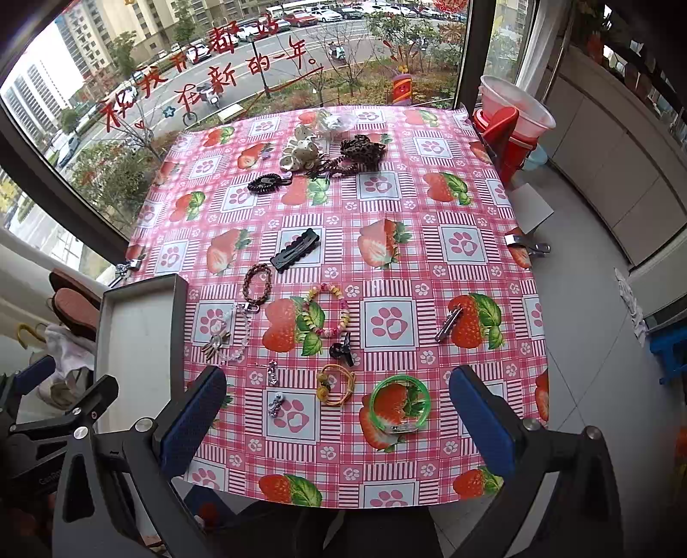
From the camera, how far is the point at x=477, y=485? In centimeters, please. 24.7 centimetres
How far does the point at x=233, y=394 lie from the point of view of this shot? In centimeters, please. 32.7 centimetres
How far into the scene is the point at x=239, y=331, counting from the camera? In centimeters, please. 36.0 centimetres
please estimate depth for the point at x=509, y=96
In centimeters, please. 66.0 centimetres
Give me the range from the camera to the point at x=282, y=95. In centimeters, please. 68.5 centimetres
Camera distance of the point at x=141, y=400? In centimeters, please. 32.4 centimetres
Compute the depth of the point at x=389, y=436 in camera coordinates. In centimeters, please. 29.0 centimetres
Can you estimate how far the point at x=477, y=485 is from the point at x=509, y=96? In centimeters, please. 122.9 centimetres
